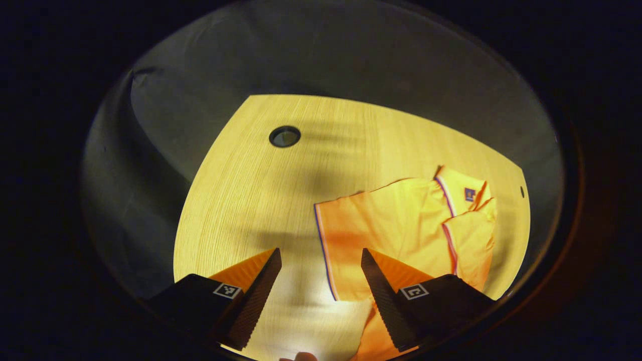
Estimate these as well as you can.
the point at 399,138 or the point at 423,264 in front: the point at 423,264
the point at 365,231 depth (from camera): 8.2 inches
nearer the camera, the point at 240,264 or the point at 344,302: the point at 240,264
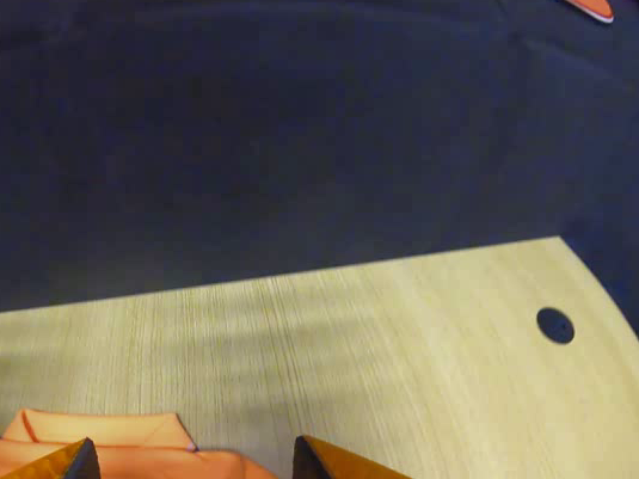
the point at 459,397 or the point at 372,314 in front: the point at 459,397
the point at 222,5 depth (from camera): 7.5 inches
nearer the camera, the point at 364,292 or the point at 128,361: the point at 128,361
